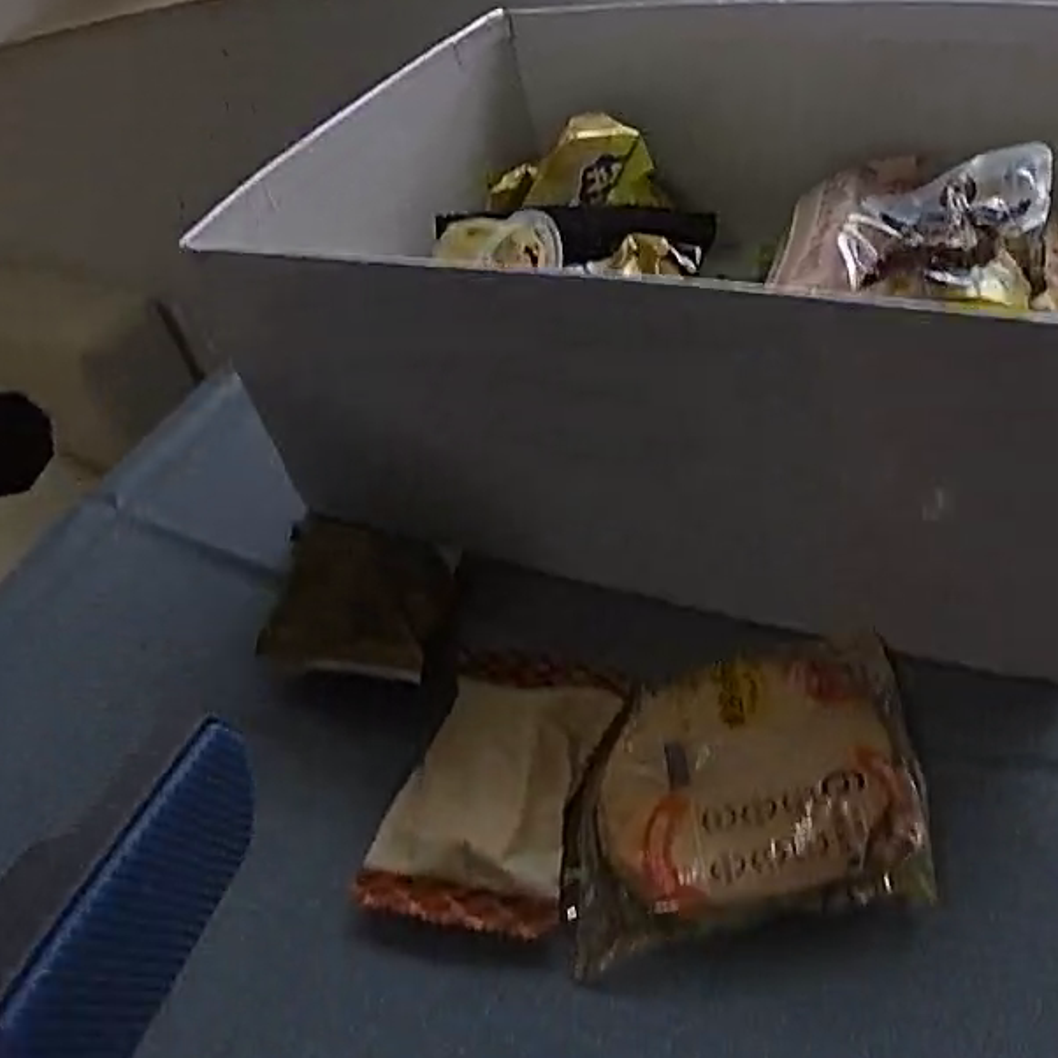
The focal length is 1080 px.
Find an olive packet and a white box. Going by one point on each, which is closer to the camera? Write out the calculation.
Olive packet: pixel (357, 607), depth ≈ 31.8 cm
White box: pixel (709, 431), depth ≈ 27.4 cm
Depths: 27.4 < 31.8
Closer: white box
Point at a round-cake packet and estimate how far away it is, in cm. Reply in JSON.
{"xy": [753, 809], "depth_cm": 25.0}
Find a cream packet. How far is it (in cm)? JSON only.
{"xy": [489, 800], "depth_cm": 26.4}
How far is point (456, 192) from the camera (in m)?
0.459
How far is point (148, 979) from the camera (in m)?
0.079
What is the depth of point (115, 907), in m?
0.076
